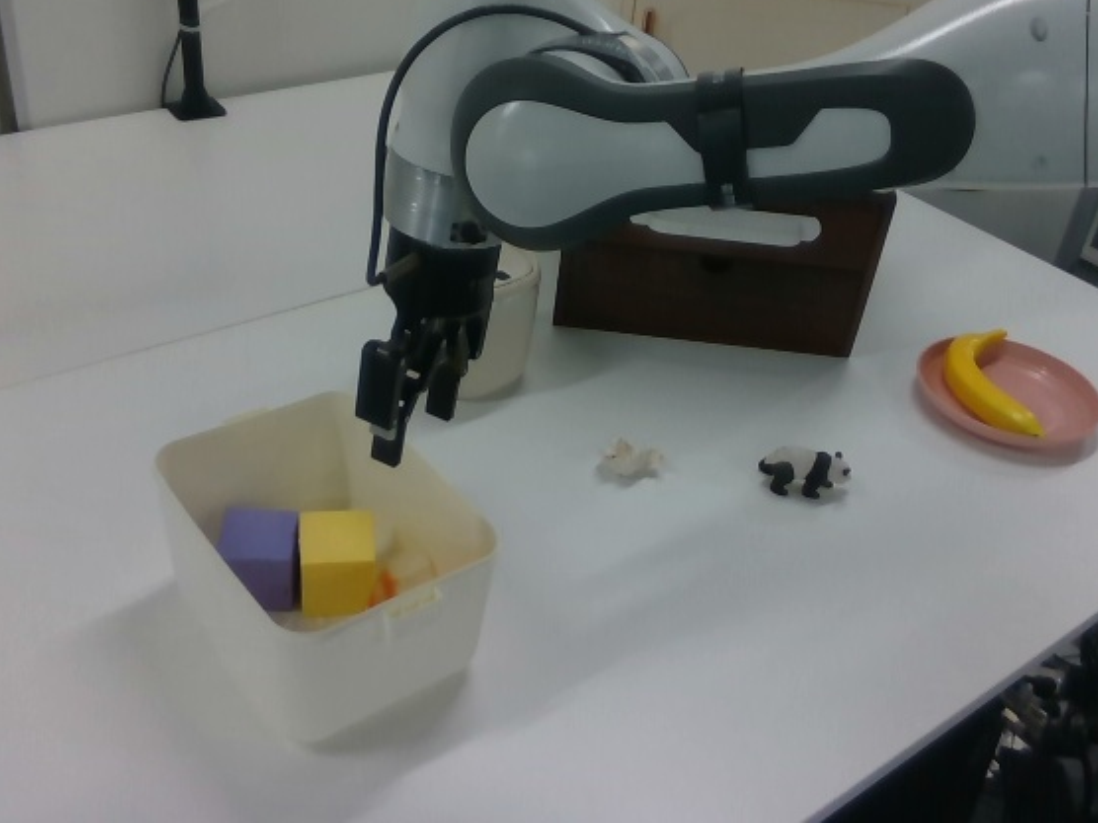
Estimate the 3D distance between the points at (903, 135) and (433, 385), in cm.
43.2
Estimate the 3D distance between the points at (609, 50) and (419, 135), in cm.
13.2
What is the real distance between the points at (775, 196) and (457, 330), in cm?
30.1
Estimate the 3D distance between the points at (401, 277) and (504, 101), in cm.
20.2
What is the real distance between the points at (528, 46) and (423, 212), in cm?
12.0
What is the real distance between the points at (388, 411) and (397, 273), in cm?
9.0
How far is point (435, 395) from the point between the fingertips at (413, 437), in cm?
3.9
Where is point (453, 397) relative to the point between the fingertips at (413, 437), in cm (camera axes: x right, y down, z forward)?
2.8, -2.8, 1.4
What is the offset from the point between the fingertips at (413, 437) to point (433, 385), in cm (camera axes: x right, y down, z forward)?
1.3, -3.7, 1.8
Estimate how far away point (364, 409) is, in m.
0.80
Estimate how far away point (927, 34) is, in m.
0.57
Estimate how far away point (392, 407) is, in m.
0.79
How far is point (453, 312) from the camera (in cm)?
78.2
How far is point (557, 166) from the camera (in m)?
0.60
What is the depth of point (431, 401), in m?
0.90
